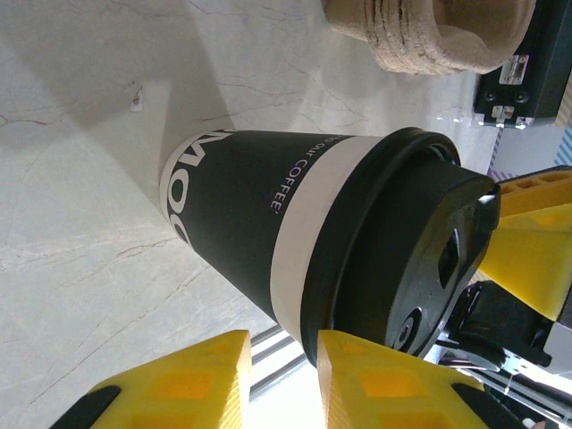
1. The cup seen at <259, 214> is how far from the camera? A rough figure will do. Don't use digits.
Eleven centimetres.
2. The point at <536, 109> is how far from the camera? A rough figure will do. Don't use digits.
Forty-one centimetres.
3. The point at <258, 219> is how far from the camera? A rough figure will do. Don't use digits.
Eleven centimetres.
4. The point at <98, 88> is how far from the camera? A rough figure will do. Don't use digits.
Fourteen centimetres.
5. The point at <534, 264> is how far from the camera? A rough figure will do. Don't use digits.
Thirteen centimetres.
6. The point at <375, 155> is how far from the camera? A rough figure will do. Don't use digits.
Ten centimetres.
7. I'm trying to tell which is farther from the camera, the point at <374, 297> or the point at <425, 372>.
The point at <374, 297>.
